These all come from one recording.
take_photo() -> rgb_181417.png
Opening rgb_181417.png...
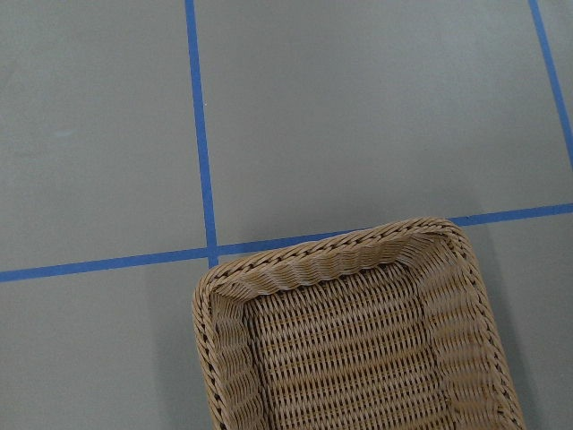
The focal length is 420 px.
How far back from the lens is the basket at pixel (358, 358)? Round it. Roughly 0.39m.
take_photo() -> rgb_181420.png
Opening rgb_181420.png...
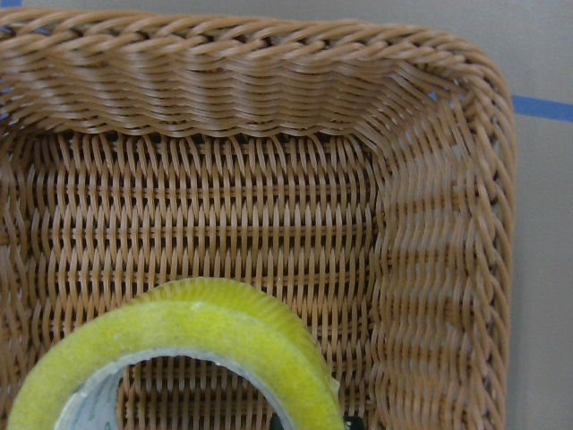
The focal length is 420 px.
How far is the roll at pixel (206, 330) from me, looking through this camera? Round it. Roughly 0.13m.
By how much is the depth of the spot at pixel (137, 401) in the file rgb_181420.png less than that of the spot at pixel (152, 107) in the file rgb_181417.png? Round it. 0.25m.
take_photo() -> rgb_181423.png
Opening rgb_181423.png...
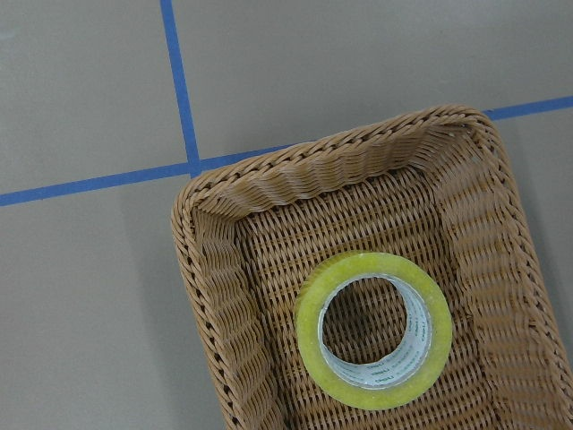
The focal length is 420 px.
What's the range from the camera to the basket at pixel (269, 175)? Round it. Roughly 0.30m.
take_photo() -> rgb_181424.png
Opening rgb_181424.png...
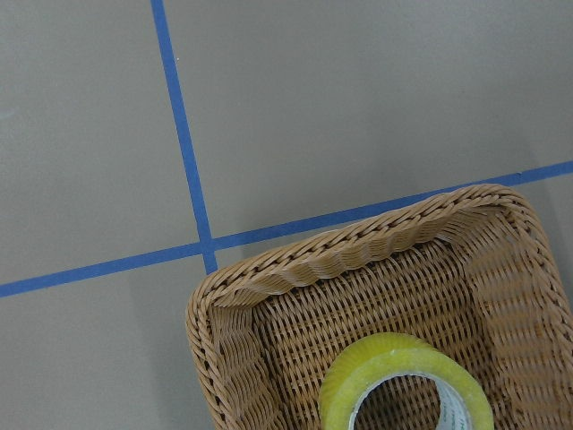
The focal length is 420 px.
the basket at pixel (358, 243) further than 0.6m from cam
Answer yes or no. No.
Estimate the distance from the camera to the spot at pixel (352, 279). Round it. Roughly 0.33m.
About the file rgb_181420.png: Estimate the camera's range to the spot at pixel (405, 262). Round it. Roughly 0.20m.
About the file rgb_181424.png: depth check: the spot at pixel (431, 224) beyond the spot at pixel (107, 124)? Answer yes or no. No.
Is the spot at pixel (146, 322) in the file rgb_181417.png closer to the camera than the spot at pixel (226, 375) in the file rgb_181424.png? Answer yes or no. No.
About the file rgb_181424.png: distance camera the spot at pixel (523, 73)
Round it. Roughly 0.36m.
